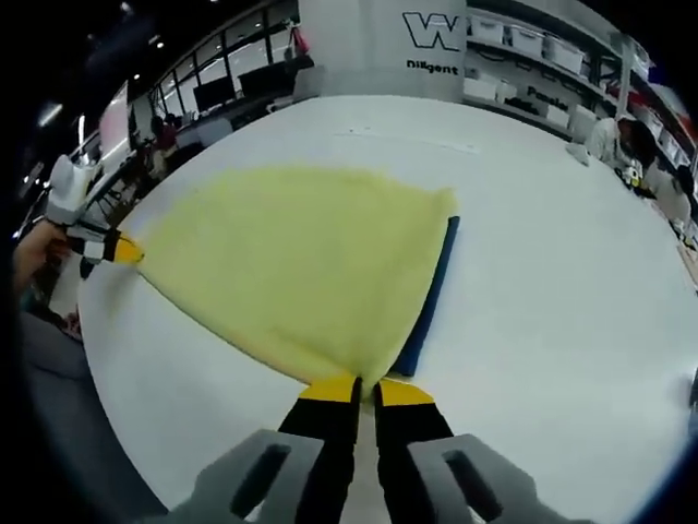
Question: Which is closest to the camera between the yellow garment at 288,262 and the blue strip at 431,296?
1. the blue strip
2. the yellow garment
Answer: 1.

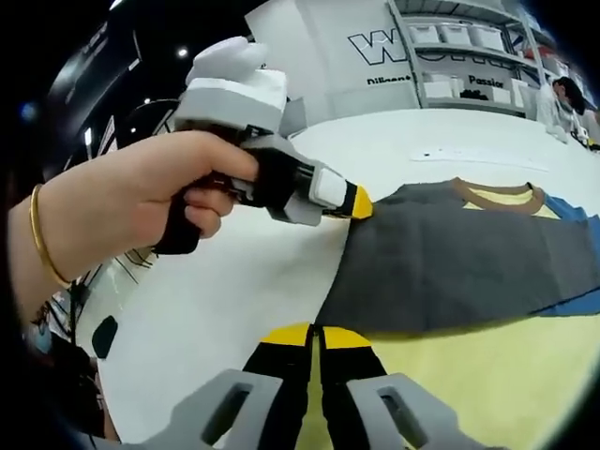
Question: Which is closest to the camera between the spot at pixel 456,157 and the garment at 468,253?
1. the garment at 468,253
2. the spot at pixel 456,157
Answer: 1.

